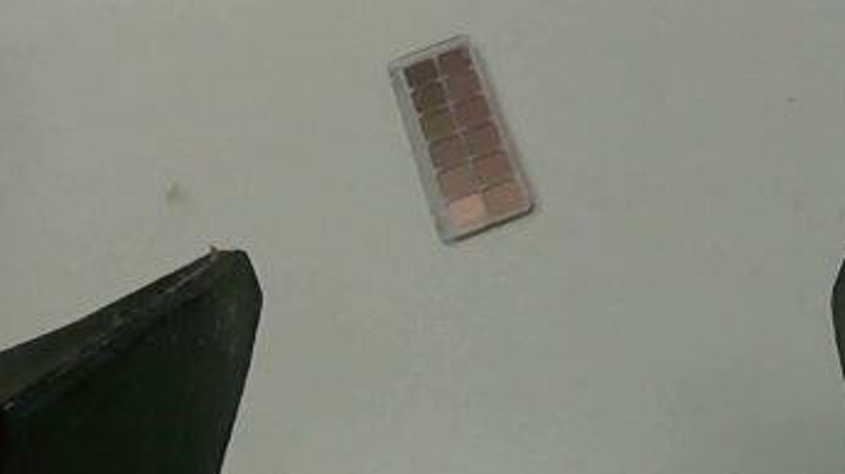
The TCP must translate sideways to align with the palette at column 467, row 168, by 41 millimeters left.
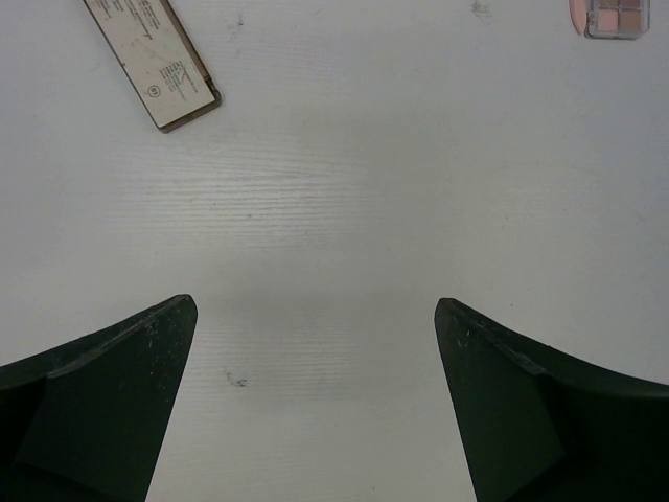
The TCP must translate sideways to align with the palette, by 241 millimeters right.
